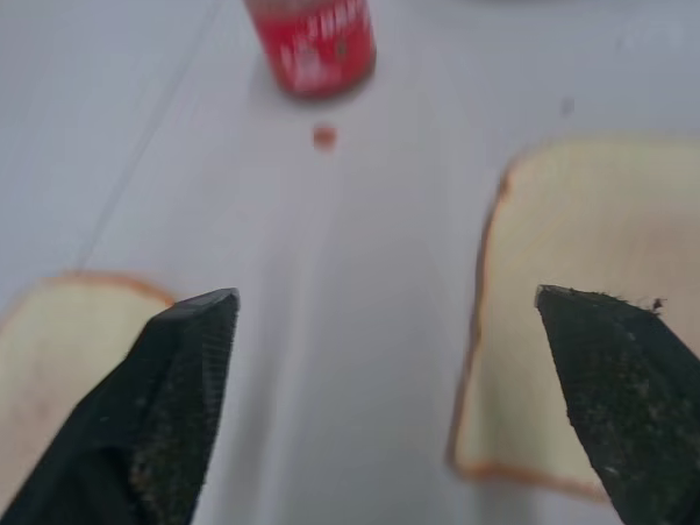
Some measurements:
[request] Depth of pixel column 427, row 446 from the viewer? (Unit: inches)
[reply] From the viewpoint of this photo, pixel column 427, row 446 is 5.9 inches away.
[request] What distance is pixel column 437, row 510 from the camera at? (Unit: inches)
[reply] From the viewpoint of this photo, pixel column 437, row 510 is 5.5 inches away.
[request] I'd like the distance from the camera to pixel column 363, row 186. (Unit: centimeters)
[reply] From where the picture was taken, pixel column 363, row 186 is about 21.2 centimeters away.
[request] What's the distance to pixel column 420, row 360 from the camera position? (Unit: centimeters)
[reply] Pixel column 420, row 360 lies at roughly 16.5 centimeters from the camera.
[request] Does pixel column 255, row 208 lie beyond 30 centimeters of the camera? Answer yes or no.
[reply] No.
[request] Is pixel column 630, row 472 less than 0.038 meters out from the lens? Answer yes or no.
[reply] No.
